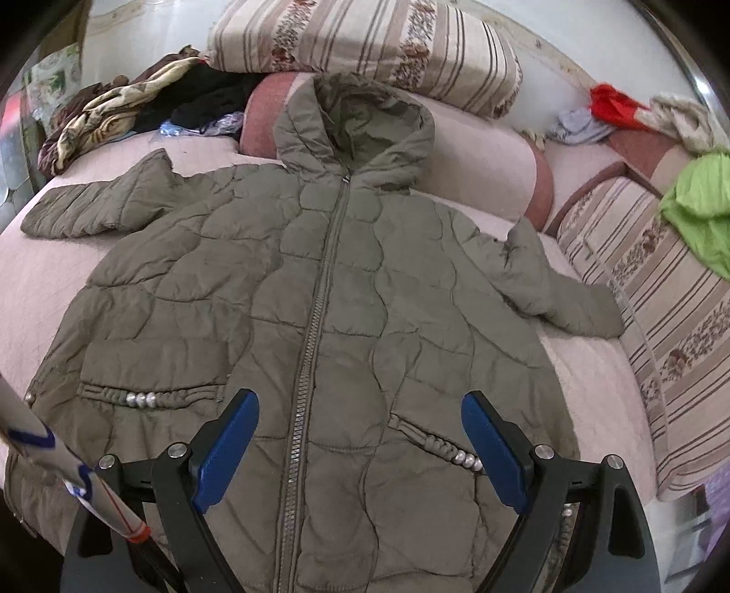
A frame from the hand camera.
[request] How far back from the lens is the olive padded jacket at <320, 292>?
[reply] That's 265 millimetres.
[request] How far back from the lens is the pink bolster at <483, 169>?
[reply] The pink bolster at <483, 169> sits about 554 millimetres away.
[request] Which lies at the greater depth: the zip at <315, 319> or pixel <460, 462>?
[reply] That's the zip at <315, 319>.
[request] Tell me the distance from the viewpoint to pixel <420, 323>.
[reply] About 272 millimetres from the camera.
[request] What is the depth value of pixel <334, 158>?
[reply] Looks like 417 millimetres.
[request] The olive padded jacket at <320, 292> from the zip at <315, 319>, distance?
[reply] About 32 millimetres apart.
[request] Could you figure out which of pixel <313, 309> and pixel <370, 122> is farther away?
[reply] Pixel <370, 122> is deeper.
[request] Report the depth value at pixel <372, 288>.
[reply] Maybe 288 millimetres.
